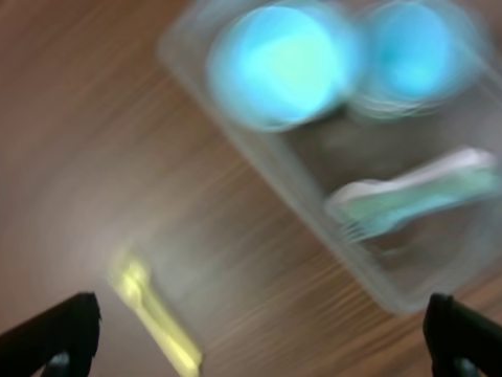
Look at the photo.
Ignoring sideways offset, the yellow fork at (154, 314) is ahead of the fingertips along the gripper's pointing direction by 218 mm.
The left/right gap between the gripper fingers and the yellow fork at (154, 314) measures 128 mm to the left.
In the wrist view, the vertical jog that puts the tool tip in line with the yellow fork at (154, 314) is 232 mm down.
